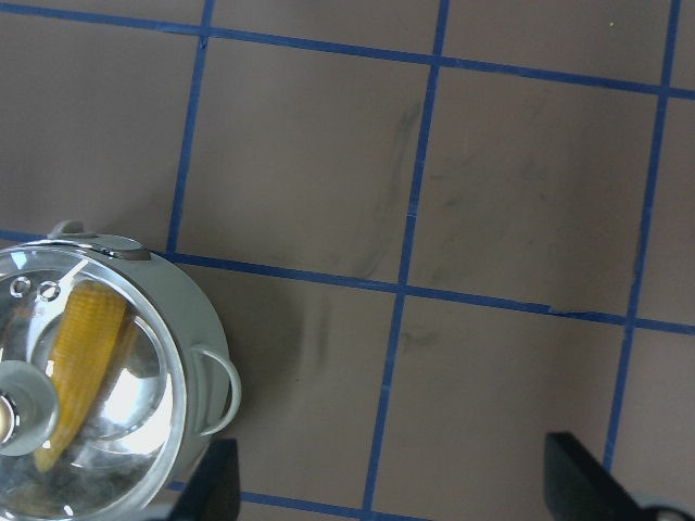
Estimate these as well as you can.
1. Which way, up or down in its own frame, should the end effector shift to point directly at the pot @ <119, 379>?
down
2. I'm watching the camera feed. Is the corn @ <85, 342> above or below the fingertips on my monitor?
above
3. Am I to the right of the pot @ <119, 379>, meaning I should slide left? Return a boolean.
true
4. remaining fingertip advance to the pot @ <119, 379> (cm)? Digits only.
31.9
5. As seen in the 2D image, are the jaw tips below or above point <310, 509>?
above
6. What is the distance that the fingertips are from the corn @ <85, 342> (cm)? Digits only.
36.6
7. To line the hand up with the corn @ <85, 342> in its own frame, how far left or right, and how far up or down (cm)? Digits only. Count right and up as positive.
[-24.2, -3.8]
